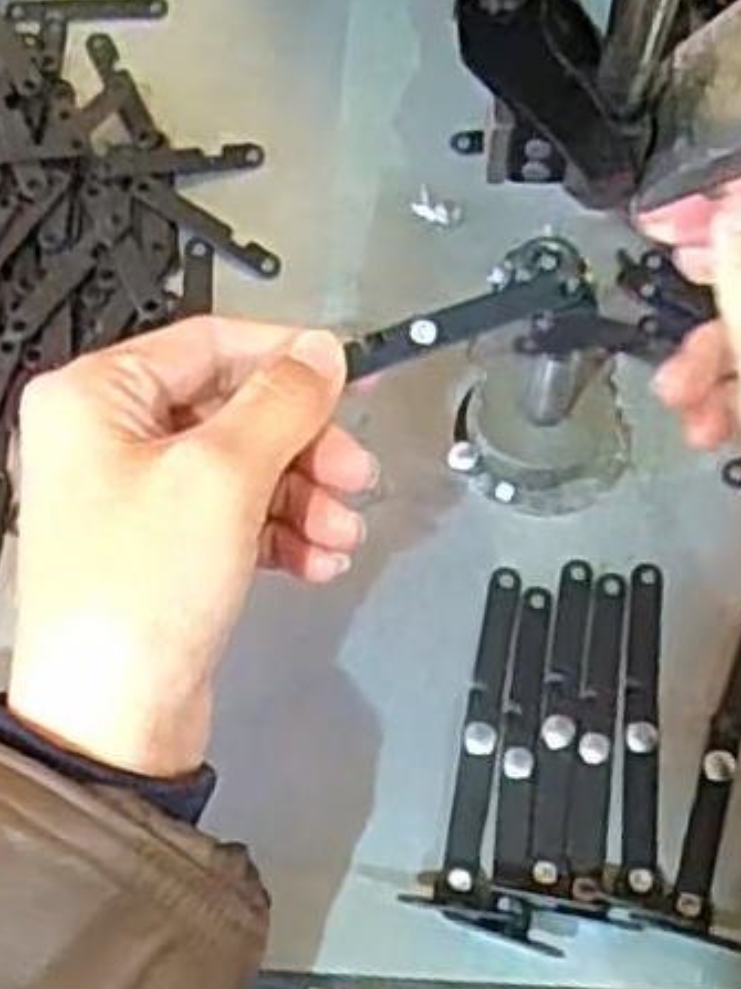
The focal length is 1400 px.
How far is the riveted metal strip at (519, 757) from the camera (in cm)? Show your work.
Edge pixels: (532, 587), (509, 888)
True size ≈ 7.8 cm
Size in the image = √((532 − 509)² + (888 − 587)²) = 302 px
Distance from the camera = focal length × true size / size in the image = 1400 × 7.8 / 302 = 36.2 cm
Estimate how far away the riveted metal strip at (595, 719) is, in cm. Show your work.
Edge pixels: (608, 573), (582, 900)
True size ≈ 8.5 cm
Size in the image = √((608 − 582)² + (900 − 573)²) = 328 px
Distance from the camera = focal length × true size / size in the image = 1400 × 8.5 / 328 = 36.3 cm
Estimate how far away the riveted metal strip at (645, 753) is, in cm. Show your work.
Edge pixels: (643, 564), (641, 900)
True size ≈ 8.7 cm
Size in the image = √((643 − 641)² + (900 − 564)²) = 336 px
Distance from the camera = focal length × true size / size in the image = 1400 × 8.7 / 336 = 36.2 cm
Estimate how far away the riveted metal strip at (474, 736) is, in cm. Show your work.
Edge pixels: (499, 569), (454, 900)
True size ≈ 8.6 cm
Size in the image = √((499 − 454)² + (900 − 569)²) = 334 px
Distance from the camera = focal length × true size / size in the image = 1400 × 8.6 / 334 = 36.0 cm
